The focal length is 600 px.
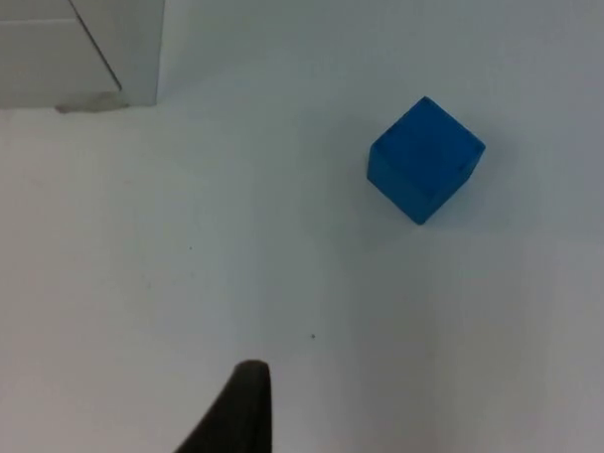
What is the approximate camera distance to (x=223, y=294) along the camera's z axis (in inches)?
15.10

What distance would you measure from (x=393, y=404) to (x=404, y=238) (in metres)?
0.104

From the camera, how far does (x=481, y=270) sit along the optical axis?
0.382 m

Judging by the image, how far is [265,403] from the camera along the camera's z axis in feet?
0.325

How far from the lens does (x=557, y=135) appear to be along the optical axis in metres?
0.411

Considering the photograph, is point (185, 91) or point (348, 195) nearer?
point (348, 195)

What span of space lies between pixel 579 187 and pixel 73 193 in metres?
0.335

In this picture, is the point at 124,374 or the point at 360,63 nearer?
the point at 124,374

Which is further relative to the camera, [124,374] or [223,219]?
[223,219]

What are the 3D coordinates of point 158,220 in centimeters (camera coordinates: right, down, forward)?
(-9.5, -0.4, 40.2)

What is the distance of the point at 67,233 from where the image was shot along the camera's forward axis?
1.318ft

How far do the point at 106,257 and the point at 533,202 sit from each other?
0.280m

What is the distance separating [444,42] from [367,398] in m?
0.255

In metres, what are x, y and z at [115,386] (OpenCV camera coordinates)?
(-0.113, 0.098, 0.367)

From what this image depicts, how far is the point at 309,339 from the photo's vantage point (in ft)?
1.220

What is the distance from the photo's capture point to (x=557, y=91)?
0.422 meters

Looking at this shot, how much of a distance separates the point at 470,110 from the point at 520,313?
0.466ft

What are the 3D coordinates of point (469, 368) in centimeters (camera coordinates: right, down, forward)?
(10.0, 8.5, 36.2)

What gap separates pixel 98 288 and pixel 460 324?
0.229 metres

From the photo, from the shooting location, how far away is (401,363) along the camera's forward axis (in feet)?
1.197

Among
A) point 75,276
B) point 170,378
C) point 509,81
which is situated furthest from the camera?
point 509,81

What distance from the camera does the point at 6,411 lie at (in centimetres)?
36.4

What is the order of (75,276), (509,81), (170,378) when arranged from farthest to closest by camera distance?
(509,81) → (75,276) → (170,378)
